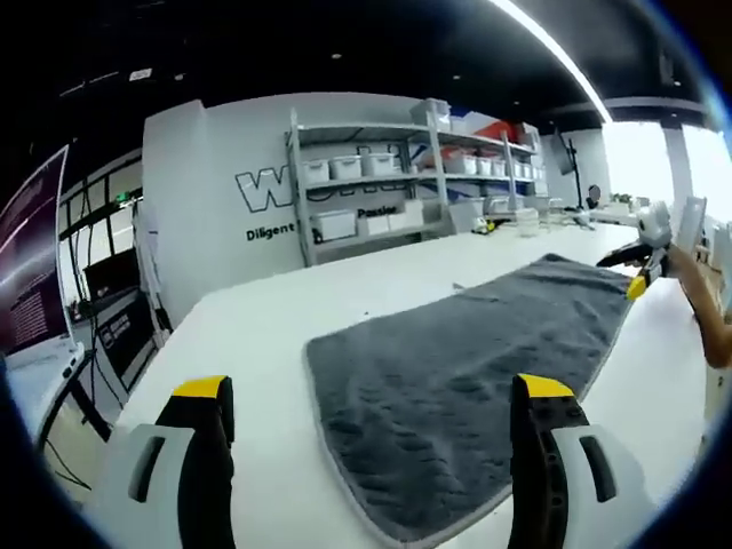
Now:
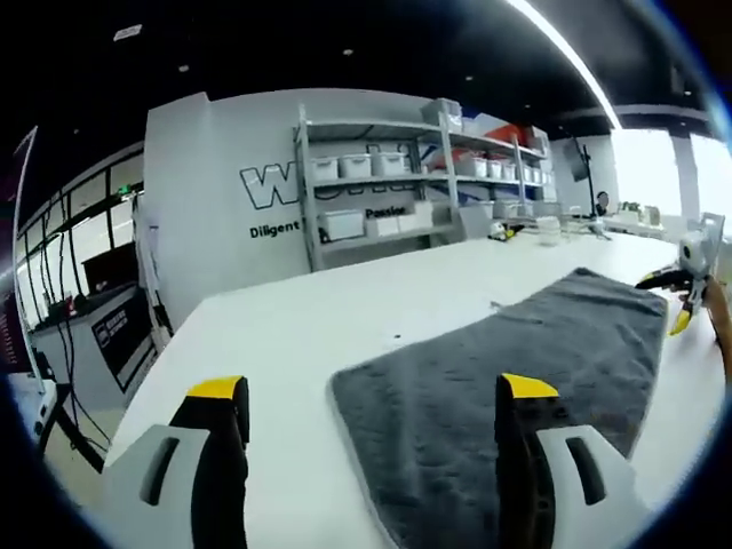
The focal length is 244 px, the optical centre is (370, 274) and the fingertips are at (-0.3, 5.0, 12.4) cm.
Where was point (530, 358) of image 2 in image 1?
[480, 329]
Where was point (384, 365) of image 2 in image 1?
[351, 334]
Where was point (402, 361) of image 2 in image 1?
[365, 330]
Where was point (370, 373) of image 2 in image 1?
[338, 339]
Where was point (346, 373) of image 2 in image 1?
[319, 339]
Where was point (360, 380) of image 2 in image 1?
[330, 344]
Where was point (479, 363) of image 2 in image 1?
[431, 331]
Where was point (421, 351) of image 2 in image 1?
[383, 323]
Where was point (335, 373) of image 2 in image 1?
[311, 339]
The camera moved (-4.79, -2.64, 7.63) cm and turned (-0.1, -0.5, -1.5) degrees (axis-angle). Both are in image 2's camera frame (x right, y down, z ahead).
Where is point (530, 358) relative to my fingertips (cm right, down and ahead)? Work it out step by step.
Same point in image 1: (480, 329)
Lens distortion: too large to triangulate
Estimated depth ≈ 25.7 cm
Right of the camera ≈ 21.1 cm
Down from the camera ≈ 11.1 cm
From the fingertips = (right, down, depth) - fingertips = (21.1, 11.1, 25.7) - (-0.3, 5.0, 12.4) = (21.4, 6.1, 13.3) cm
If I closed now, would that point be between the fingertips? no
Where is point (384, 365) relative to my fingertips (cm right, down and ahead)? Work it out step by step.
Same point in image 1: (351, 334)
Lens distortion: too large to triangulate
Estimated depth ≈ 30.1 cm
Right of the camera ≈ 1.8 cm
Down from the camera ≈ 11.9 cm
From the fingertips = (right, down, depth) - fingertips = (1.8, 11.9, 30.1) - (-0.3, 5.0, 12.4) = (2.1, 6.9, 17.7) cm
If I closed now, would that point be between the fingertips? no
